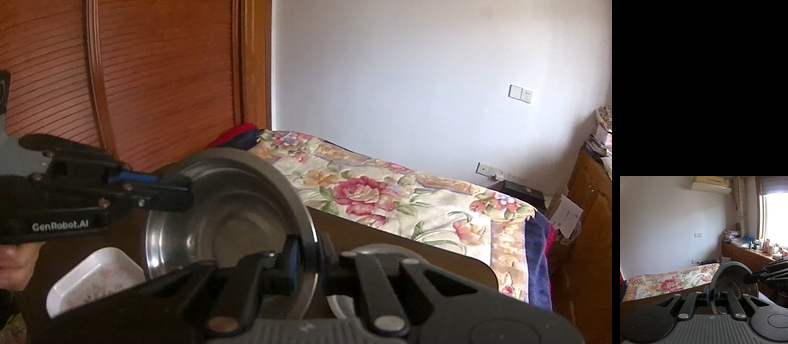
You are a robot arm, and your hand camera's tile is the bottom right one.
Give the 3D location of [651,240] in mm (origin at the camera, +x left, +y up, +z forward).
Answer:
(1049, 407, 1685)

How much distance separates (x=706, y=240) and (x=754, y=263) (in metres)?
1.142

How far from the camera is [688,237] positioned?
195.1 centimetres

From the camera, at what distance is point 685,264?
211.8cm

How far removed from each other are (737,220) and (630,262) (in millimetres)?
2683

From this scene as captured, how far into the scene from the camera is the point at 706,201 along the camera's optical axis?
70.87 inches

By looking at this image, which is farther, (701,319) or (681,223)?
(681,223)

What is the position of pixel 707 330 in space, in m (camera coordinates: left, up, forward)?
(-0.001, -0.041, 0.046)

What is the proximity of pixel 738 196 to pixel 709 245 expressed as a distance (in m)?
1.324

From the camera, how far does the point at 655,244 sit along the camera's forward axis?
1.741 metres

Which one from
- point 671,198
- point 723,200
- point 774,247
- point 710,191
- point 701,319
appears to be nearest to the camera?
point 701,319

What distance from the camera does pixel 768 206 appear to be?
1367 mm

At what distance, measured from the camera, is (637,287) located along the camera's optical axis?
89.6 centimetres

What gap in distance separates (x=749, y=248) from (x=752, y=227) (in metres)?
0.531

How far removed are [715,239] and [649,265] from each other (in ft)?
5.263

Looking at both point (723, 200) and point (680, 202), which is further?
point (723, 200)

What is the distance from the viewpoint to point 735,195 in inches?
74.56

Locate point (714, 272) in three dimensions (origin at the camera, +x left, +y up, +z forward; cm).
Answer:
(-13.6, -17.3, 128.1)

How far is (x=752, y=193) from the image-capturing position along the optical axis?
57.50 inches

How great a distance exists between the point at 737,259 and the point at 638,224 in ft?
6.943

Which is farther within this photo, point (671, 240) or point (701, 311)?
point (671, 240)

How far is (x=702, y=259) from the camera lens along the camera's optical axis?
7.278 feet

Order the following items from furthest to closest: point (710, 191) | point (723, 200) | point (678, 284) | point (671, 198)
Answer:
point (723, 200) → point (710, 191) → point (671, 198) → point (678, 284)
